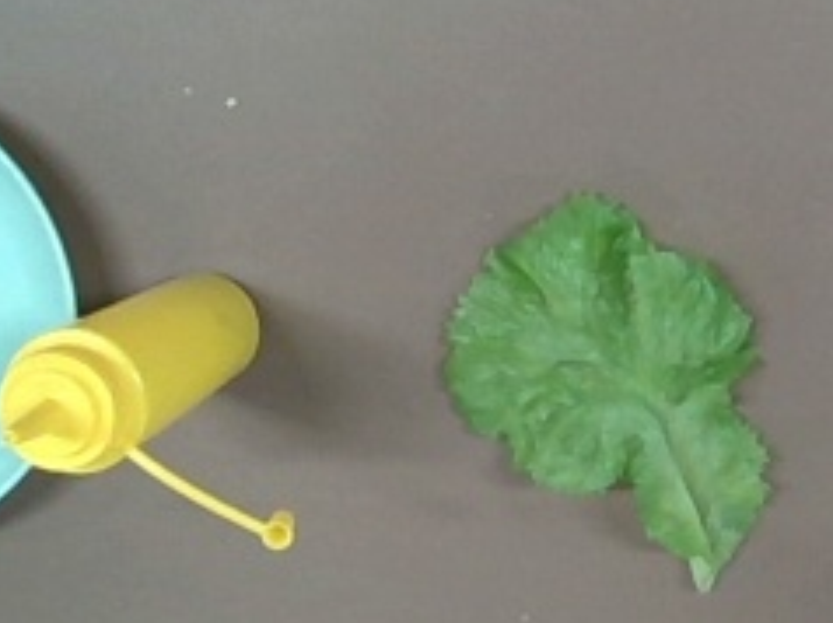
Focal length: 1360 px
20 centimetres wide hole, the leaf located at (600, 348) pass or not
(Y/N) Y.
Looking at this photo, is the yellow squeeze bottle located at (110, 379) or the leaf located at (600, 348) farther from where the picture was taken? The leaf.
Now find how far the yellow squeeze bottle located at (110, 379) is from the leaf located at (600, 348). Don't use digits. Twenty centimetres.
